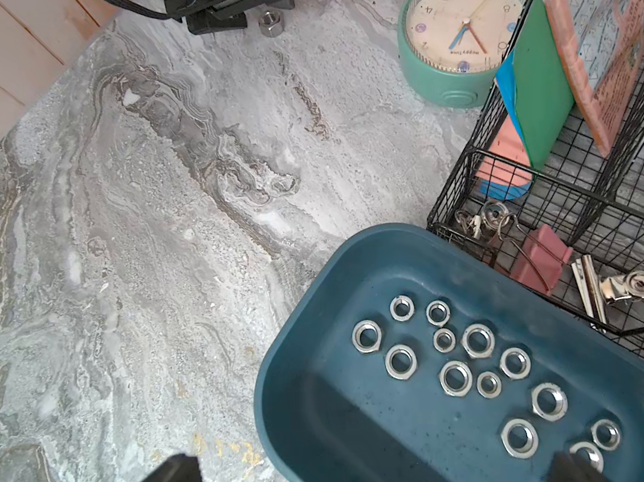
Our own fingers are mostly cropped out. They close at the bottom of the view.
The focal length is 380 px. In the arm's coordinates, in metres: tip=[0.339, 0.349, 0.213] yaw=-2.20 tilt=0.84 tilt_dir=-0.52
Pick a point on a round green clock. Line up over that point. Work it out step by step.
Round green clock: pixel (462, 10)
Going straight down, the gripper lands at: (415, 436)
Gap right in the picture ≈ 0.055 m
Gap up in the picture ≈ 0.342 m
Picture right, in the arm's axes = (cos(yaw), sin(yaw)) = (cos(-2.20), sin(-2.20)) = (-0.589, -0.808)
Picture up, in the arm's axes = (-sin(yaw), cos(yaw)) = (0.808, -0.589)
Move = gap right × picture right + gap up × picture up = 0.055 × (-0.589, -0.808) + 0.342 × (0.808, -0.589) = (0.244, -0.246) m
New position = tip + move = (0.339, 0.349) + (0.244, -0.246) = (0.583, 0.103) m
Length of the move = √(0.244² + (-0.246)²) = 0.346 m
Lined up before the move (within 0.02 m)? 0.346 ≥ 0.02, so no
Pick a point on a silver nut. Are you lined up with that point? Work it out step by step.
Silver nut: pixel (272, 24)
Going straight down, the gripper lands at: (415, 436)
Gap right in the picture ≈ -0.144 m
Gap up in the picture ≈ 0.385 m
Picture right, in the arm's axes = (cos(yaw), sin(yaw)) = (cos(-2.20), sin(-2.20)) = (-0.589, -0.808)
Picture up, in the arm's axes = (-sin(yaw), cos(yaw)) = (0.808, -0.589)
Move = gap right × picture right + gap up × picture up = -0.144 × (-0.589, -0.808) + 0.385 × (0.808, -0.589) = (0.396, -0.110) m
New position = tip + move = (0.339, 0.349) + (0.396, -0.110) = (0.735, 0.239) m
Length of the move = √(0.396² + (-0.110)²) = 0.411 m
Lined up (within 0.02 m)? 0.411 ≥ 0.02, so no
